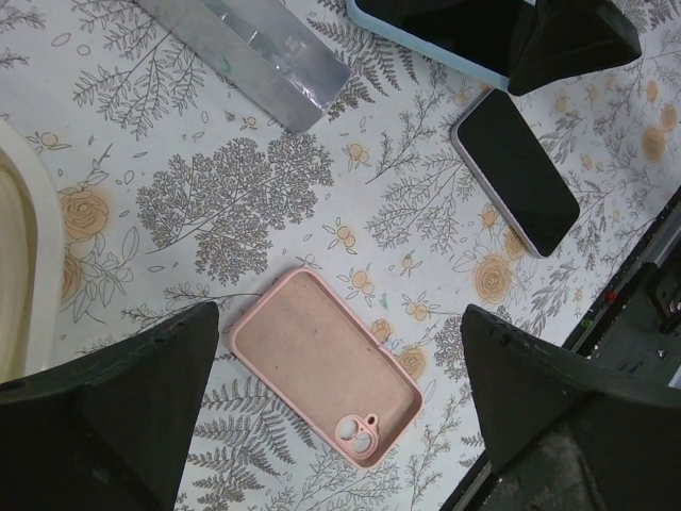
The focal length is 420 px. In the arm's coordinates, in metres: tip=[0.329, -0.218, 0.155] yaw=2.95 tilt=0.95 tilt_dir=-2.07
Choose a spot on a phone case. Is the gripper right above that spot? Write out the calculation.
Phone case: at (303, 343)
Going straight down, the gripper lands at: (256, 290)
Gap right in the image: about 0.033 m
Gap up in the image: about -0.037 m
Image right, in the arm's axes = (cos(yaw), sin(yaw)) = (cos(2.95), sin(2.95)) = (-0.982, 0.190)
Image up, in the arm's axes = (-sin(yaw), cos(yaw)) = (-0.190, -0.982)
Move = gap right * image right + gap up * image up = 0.033 * (-0.982, 0.190) + (-0.037) * (-0.190, -0.982) = (-0.025, 0.043) m
Goal = tip + move = (0.329, -0.218) + (-0.025, 0.043) = (0.304, -0.175) m
Length of the move = sqrt((-0.025)^2 + 0.043^2) = 0.050 m
Lined up (within 0.02 m)? 0.050 >= 0.02, so no
